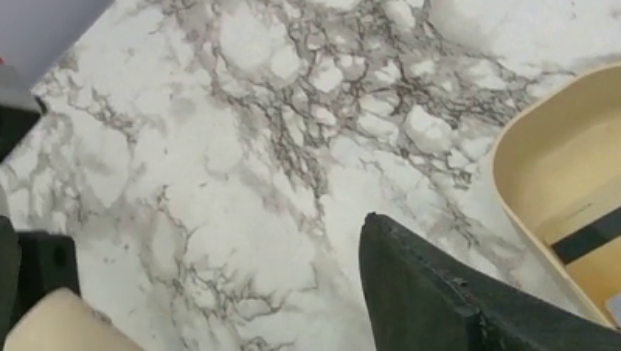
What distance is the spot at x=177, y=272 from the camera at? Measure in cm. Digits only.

46

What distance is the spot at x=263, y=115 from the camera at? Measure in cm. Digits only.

50

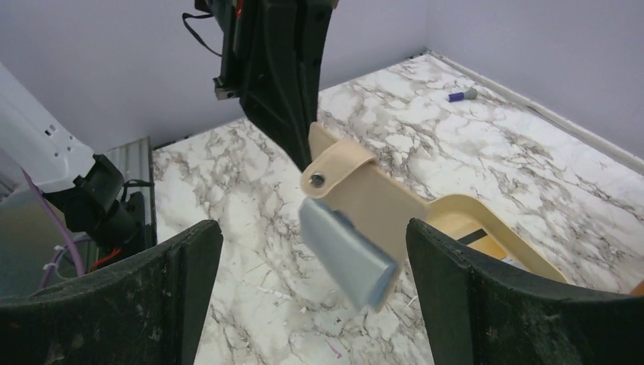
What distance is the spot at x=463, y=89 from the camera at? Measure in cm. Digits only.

71

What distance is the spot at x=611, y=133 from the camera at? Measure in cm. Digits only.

54

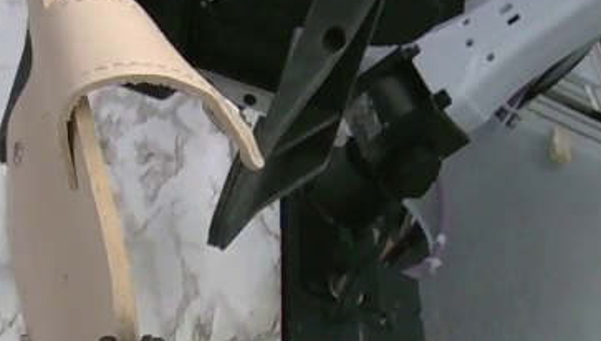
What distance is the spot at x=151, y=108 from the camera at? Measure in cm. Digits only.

61

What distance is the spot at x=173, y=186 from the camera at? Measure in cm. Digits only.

56

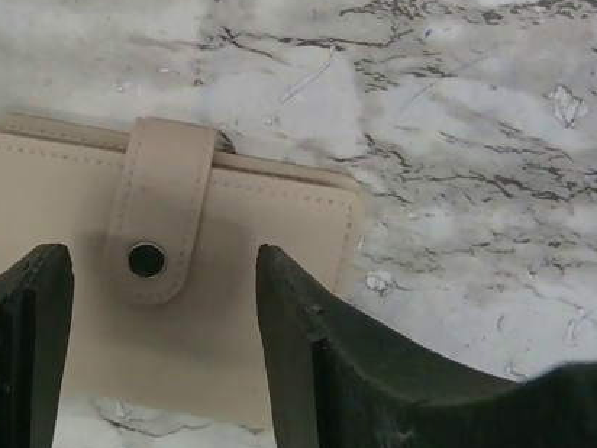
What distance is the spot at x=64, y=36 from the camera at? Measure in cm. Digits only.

16

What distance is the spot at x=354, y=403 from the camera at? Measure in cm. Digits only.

7

